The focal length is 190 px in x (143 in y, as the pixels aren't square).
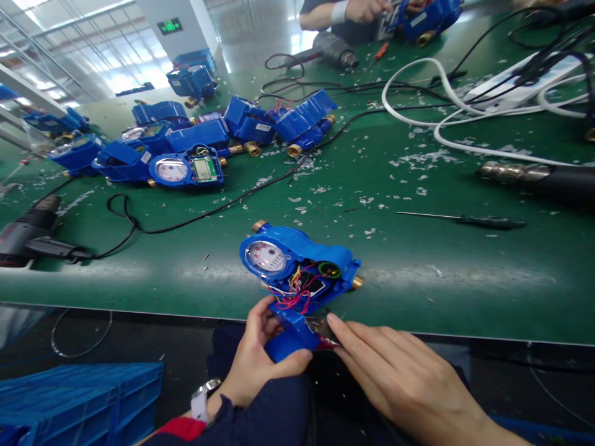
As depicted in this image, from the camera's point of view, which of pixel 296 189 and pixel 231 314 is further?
pixel 296 189

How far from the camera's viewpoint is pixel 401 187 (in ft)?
1.33

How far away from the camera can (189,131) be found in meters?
0.40

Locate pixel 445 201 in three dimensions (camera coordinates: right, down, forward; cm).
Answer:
(24.7, -4.9, 38.4)

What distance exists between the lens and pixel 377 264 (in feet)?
1.06

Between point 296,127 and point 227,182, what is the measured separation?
0.21 metres

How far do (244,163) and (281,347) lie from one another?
491mm

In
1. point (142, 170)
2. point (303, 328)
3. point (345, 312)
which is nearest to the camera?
point (303, 328)

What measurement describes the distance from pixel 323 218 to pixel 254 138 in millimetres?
309

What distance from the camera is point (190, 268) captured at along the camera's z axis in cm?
33.0

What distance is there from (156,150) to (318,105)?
39.1 centimetres

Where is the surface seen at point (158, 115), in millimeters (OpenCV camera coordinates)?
(-392, -407, 492)

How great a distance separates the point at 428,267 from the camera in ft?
1.06

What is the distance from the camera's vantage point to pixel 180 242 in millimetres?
363

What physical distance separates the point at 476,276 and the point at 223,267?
1.233 feet

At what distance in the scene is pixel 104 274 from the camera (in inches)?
12.90

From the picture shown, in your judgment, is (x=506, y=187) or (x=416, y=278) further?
(x=506, y=187)

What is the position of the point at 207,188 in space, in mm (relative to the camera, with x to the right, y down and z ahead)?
(-218, -111, 442)

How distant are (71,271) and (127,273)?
150mm

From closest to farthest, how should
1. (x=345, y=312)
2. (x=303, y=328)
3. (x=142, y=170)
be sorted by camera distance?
(x=303, y=328), (x=345, y=312), (x=142, y=170)

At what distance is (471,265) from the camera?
0.32 m

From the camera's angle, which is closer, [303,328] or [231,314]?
[303,328]

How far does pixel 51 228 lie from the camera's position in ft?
1.26
